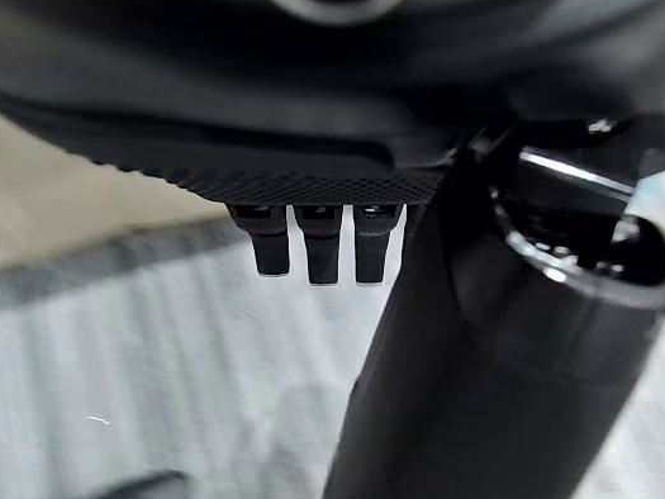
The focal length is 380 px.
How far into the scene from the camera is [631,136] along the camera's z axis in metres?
0.058

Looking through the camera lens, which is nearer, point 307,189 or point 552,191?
point 552,191

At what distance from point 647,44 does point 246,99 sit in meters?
0.058

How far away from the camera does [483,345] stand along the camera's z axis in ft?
0.225

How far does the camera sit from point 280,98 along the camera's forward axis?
0.061 meters

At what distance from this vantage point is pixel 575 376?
60 millimetres

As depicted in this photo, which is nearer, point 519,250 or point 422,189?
point 519,250

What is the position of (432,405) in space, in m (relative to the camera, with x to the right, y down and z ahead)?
(0.021, 0.032, 0.078)

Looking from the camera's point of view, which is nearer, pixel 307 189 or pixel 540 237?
pixel 540 237

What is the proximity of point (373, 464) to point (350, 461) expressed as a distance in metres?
0.011

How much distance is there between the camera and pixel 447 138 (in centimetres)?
6.3

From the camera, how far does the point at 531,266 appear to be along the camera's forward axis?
0.059 metres

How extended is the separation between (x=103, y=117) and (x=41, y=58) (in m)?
0.011

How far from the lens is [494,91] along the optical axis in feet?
0.179

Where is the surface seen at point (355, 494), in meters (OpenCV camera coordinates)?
(0.006, 0.060, 0.095)

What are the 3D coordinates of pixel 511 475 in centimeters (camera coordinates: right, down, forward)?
(3.4, 4.3, 7.1)

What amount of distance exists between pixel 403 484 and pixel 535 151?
0.073 metres

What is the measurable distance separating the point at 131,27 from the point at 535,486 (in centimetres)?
10.1

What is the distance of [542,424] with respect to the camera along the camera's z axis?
0.215 feet

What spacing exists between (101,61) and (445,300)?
6.8 centimetres

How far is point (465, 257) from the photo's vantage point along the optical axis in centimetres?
6.6
